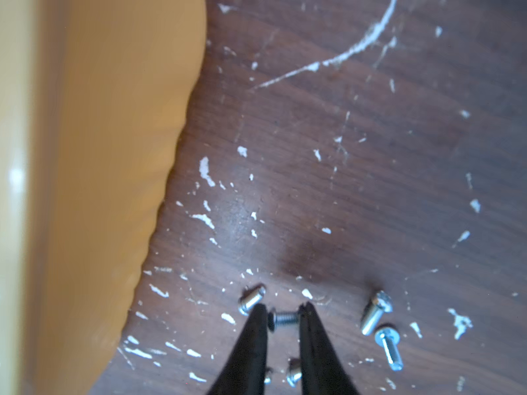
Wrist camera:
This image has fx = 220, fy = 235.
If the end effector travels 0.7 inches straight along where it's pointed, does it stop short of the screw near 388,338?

no

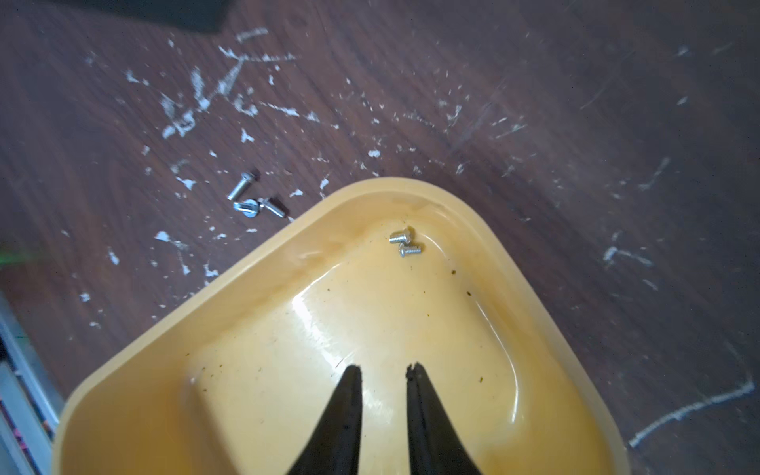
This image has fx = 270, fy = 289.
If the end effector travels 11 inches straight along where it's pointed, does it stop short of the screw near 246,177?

no

